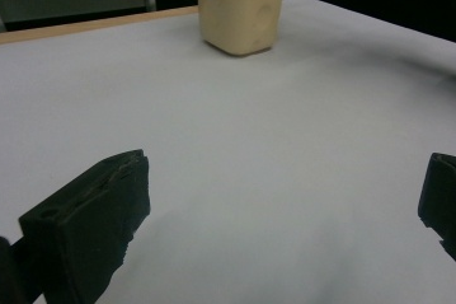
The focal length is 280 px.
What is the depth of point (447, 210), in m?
0.077
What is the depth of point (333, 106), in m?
0.284
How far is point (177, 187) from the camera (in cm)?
18.3
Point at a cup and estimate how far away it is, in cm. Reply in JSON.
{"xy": [240, 24], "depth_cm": 31.6}
